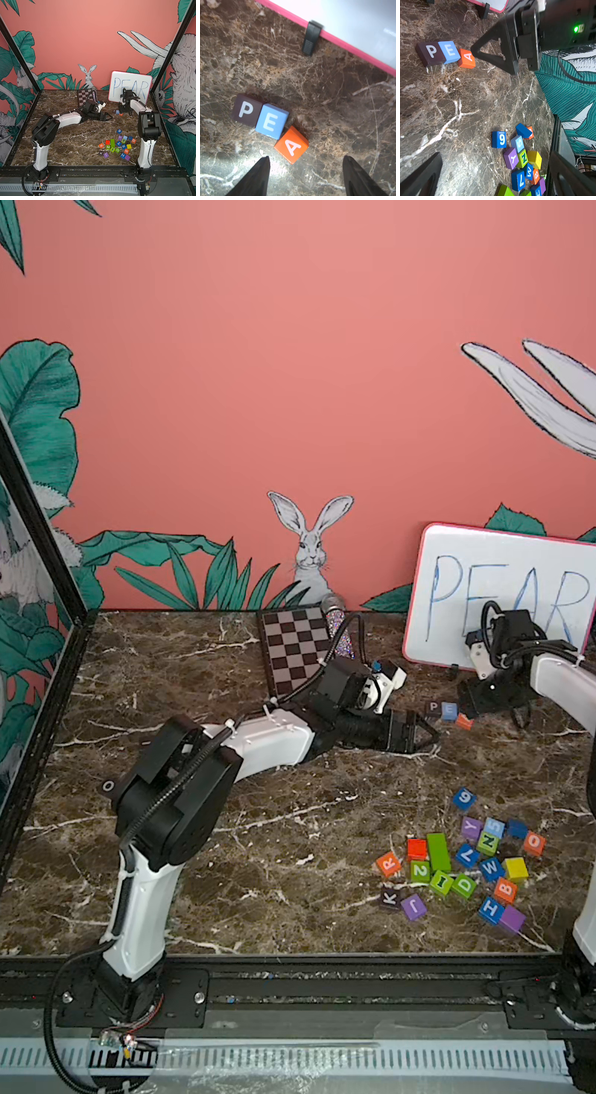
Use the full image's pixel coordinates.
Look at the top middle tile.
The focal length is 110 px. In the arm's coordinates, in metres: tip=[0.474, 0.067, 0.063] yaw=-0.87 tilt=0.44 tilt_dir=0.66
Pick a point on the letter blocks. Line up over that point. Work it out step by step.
Letter blocks: pixel (271, 121)
Going straight down, the gripper lands at: (304, 146)
Gap right in the image ≈ -0.039 m
Gap up in the image ≈ 0.027 m
Image right, in the arm's axes = (cos(yaw), sin(yaw)) = (cos(-0.87), sin(-0.87)) = (0.645, -0.764)
Image up, in the arm's axes = (-sin(yaw), cos(yaw)) = (0.764, 0.645)
Move = gap right * image right + gap up * image up = -0.039 * (0.645, -0.764) + 0.027 * (0.764, 0.645) = (-0.005, 0.047) m
Goal = tip + move = (0.474, 0.067) + (-0.005, 0.047) = (0.469, 0.114) m
Length of the move = sqrt((-0.005)^2 + 0.047^2) = 0.047 m
Lined up before moving (within 0.02 m)? 0.047 >= 0.02, so no
